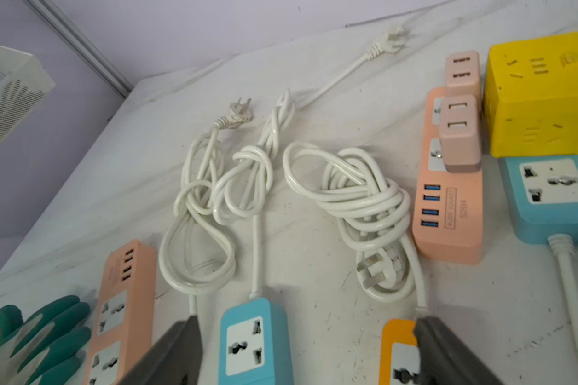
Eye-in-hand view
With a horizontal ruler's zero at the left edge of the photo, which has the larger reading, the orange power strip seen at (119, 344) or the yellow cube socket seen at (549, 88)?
the yellow cube socket
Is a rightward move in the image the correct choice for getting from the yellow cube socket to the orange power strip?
no
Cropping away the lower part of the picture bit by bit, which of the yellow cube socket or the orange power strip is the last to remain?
the yellow cube socket
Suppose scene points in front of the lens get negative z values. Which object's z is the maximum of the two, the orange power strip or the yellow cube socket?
the yellow cube socket
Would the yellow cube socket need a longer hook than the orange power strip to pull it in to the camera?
no
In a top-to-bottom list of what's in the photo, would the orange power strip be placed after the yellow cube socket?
yes
